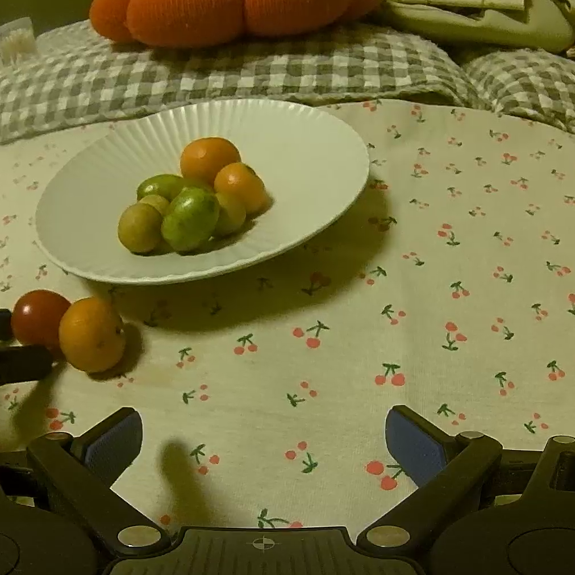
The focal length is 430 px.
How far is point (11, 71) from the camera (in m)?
0.448
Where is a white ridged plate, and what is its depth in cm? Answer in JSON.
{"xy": [309, 159], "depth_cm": 26.8}
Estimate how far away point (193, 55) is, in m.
0.394
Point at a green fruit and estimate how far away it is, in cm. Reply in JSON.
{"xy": [190, 221], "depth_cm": 20.3}
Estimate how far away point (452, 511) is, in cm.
6.4
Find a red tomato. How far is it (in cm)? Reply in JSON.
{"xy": [38, 311], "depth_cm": 19.4}
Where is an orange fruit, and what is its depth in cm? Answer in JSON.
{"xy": [92, 331], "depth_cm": 18.4}
